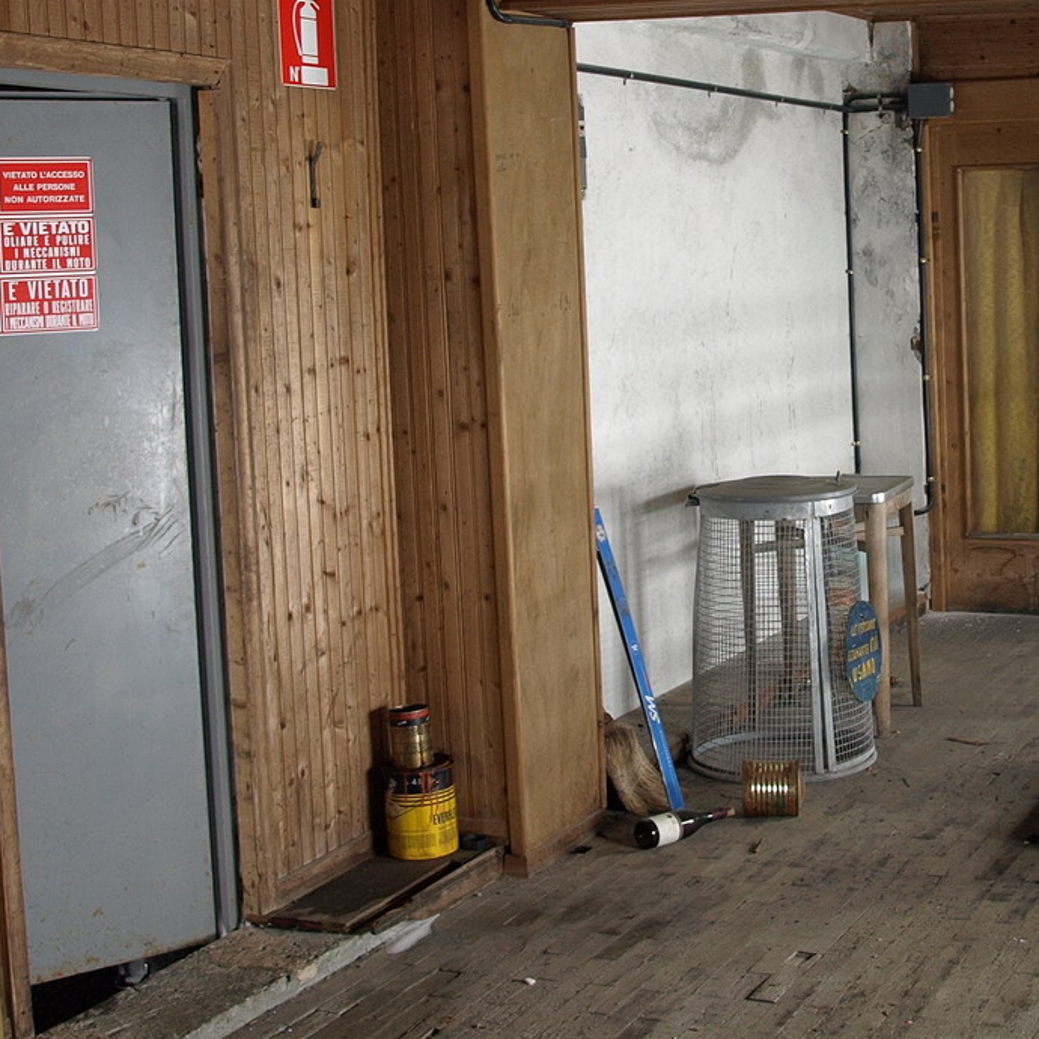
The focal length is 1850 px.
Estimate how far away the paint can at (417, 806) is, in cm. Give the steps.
Endpoints: (437, 754), (437, 857)
True span ~ 28.0 cm
Span in pixels = 857 - 754 = 103 px
Distance = focal length * true span / span in pixels = 1850 * 28.0 / 103 = 502.9 cm
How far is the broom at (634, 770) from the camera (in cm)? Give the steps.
Endpoints: (605, 712), (639, 815)
True span ~ 32.7 cm
Span in pixels = sqrt((639 - 605)**2 + (815 - 712)**2) = 108 px
Distance = focal length * true span / span in pixels = 1850 * 32.7 / 108 = 560.1 cm
